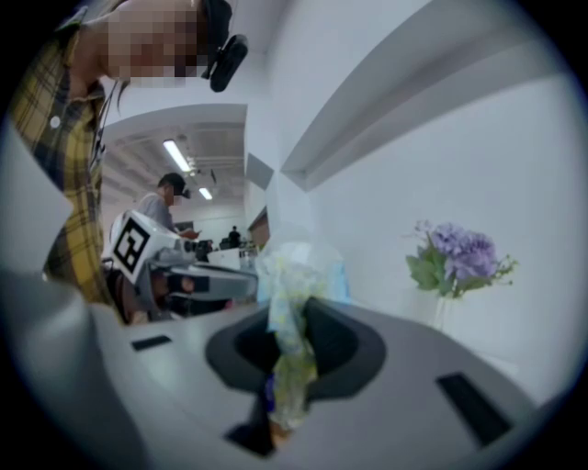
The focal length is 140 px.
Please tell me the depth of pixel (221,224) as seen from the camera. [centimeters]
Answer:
517.3 cm
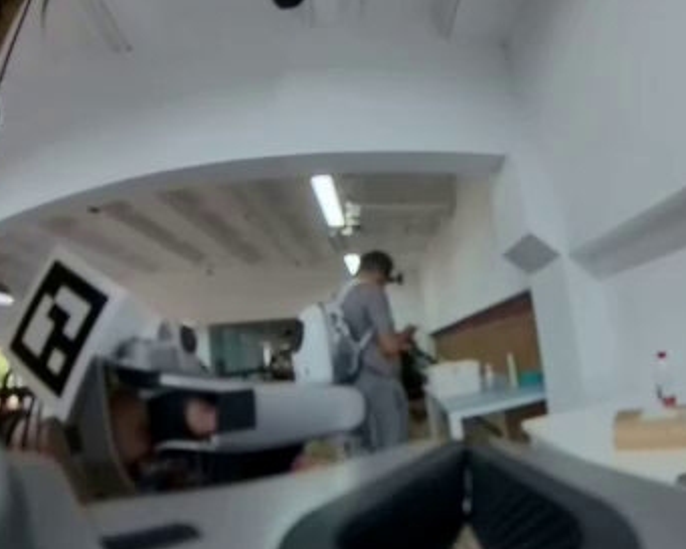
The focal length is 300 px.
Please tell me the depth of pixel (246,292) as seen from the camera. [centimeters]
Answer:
671.2 cm
